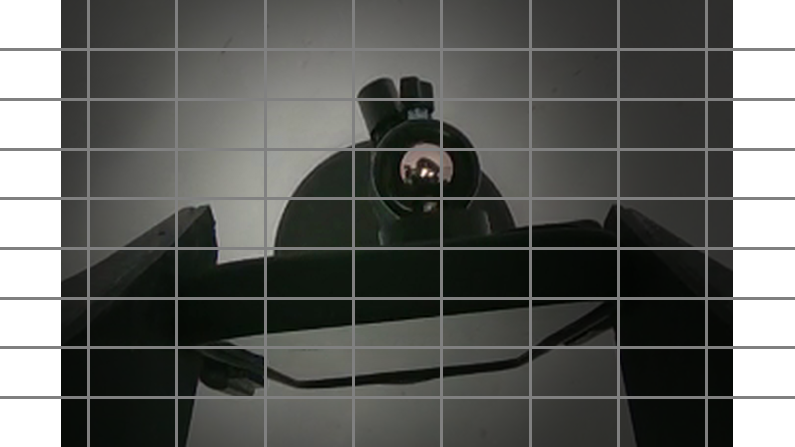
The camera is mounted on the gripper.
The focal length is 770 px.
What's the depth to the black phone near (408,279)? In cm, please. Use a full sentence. The distance between the camera and the black phone near (408,279) comes out to 13.0 cm.
